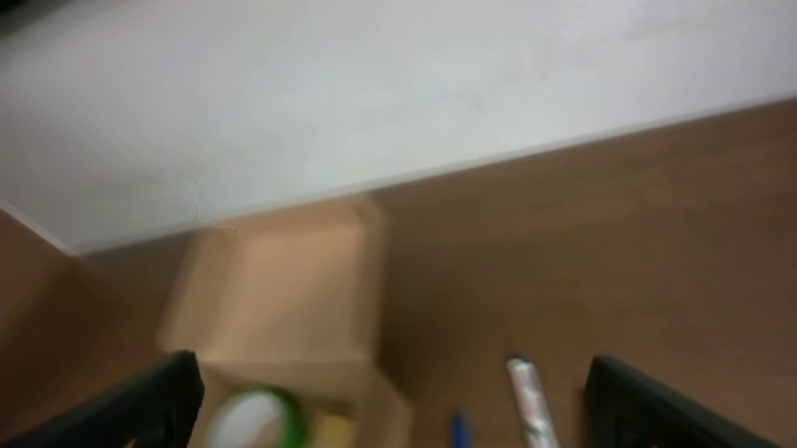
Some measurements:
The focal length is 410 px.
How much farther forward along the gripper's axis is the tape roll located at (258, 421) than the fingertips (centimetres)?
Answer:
22.4 cm
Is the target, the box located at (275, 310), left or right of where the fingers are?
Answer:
left
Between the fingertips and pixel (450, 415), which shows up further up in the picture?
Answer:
the fingertips
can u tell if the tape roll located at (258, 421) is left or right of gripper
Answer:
left
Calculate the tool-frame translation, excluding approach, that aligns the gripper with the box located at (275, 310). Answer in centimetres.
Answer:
11.7 cm left, 16.9 cm down
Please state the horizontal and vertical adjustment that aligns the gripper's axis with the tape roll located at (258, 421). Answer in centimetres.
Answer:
14.5 cm left, 29.3 cm down
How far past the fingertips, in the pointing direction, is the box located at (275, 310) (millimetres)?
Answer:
249 mm
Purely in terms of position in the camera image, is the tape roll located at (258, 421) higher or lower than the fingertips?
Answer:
lower
